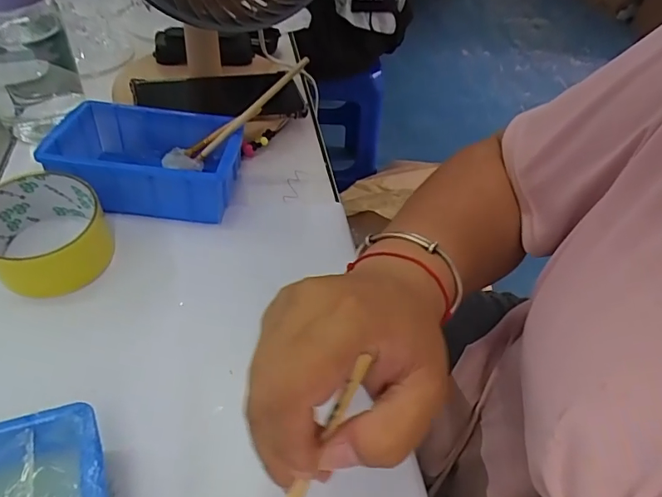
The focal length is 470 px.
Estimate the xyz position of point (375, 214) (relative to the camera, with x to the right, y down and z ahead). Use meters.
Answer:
(0.087, -0.067, 0.916)

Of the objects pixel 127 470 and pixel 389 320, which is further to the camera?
pixel 127 470

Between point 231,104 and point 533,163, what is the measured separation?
351 mm

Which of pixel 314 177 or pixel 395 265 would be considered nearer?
pixel 395 265

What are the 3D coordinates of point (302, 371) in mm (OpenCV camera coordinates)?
(-10, 41, 160)

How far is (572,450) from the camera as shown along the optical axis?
0.208 metres

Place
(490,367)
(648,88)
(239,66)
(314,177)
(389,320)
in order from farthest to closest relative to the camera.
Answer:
(239,66)
(314,177)
(490,367)
(648,88)
(389,320)

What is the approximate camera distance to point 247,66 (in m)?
0.554

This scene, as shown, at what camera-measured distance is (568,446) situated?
210mm

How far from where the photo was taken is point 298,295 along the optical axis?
0.189 m

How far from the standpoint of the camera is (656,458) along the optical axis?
0.600 feet

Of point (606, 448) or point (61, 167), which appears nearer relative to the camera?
point (606, 448)

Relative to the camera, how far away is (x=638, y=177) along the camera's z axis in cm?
22.2

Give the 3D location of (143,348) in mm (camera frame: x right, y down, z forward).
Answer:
(-129, 69, 326)

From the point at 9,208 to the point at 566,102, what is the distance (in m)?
0.393

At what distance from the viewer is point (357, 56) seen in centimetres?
114.9

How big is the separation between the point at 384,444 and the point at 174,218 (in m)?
0.286

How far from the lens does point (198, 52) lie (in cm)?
50.8

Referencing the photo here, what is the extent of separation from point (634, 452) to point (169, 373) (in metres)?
0.262

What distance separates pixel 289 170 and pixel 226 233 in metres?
0.102

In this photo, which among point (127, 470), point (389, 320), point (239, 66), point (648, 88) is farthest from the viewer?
point (239, 66)

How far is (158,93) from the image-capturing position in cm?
49.5

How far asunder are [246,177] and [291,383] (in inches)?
12.62
